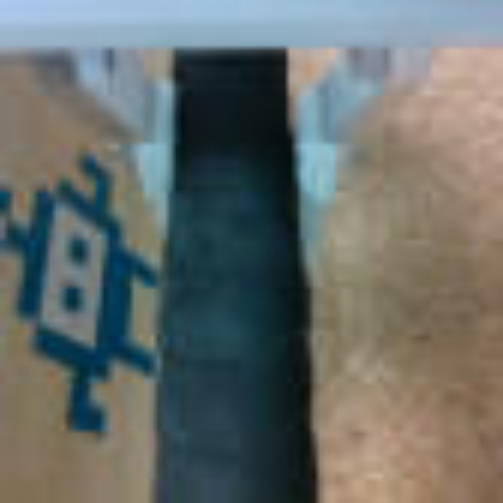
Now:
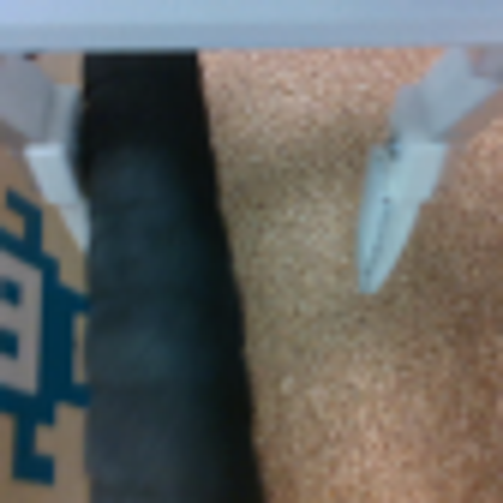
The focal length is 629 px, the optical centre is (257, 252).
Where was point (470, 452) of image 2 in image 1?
out of view
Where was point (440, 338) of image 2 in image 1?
out of view
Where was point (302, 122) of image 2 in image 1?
out of view
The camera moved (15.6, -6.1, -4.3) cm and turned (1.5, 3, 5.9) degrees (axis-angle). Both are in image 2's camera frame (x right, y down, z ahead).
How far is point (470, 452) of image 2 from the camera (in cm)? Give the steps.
Same point in image 1: out of view, so can't triangulate
Depth by eye ~ 23.8 cm
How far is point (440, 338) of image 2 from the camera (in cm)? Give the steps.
Same point in image 1: out of view, so can't triangulate
Depth by eye ~ 25.8 cm
